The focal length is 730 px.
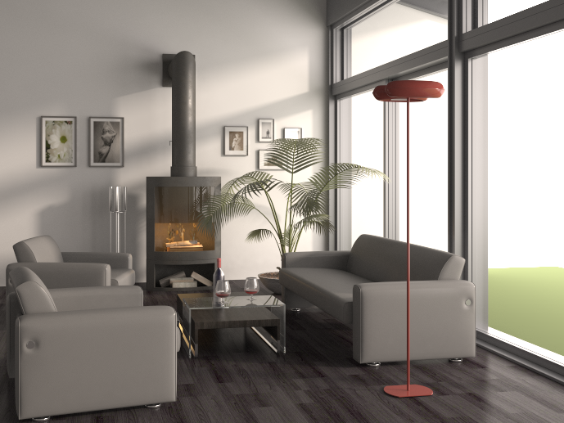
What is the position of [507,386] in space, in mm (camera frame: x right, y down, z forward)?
(1340, 1038, 4454)

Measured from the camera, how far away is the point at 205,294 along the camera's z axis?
242 inches

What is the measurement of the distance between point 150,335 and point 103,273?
202cm

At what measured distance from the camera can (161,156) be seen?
8.42 m

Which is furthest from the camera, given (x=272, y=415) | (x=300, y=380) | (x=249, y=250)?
(x=249, y=250)

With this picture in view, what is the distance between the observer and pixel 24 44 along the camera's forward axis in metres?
7.98

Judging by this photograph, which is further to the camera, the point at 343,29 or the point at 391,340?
the point at 343,29

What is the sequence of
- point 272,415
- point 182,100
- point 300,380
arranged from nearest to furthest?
1. point 272,415
2. point 300,380
3. point 182,100

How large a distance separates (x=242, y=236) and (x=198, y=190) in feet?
3.66

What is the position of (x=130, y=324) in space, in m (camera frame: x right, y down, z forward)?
(-0.80, 0.60, 3.83)

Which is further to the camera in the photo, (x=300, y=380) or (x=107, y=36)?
(x=107, y=36)

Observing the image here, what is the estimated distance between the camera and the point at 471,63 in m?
5.69

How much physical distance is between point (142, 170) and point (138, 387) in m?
4.81

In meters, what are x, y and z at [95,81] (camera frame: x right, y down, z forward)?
(-2.15, -1.50, 8.19)

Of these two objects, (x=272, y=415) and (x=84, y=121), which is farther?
(x=84, y=121)

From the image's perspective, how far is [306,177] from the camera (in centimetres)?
887

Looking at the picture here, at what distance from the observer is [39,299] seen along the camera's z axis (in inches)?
149

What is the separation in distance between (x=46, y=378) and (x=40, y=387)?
0.05 m

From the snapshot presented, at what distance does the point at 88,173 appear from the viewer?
8.23 m

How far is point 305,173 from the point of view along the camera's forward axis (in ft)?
29.1

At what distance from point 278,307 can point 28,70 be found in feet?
14.9

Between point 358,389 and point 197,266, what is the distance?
4.16m

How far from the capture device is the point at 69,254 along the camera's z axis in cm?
657
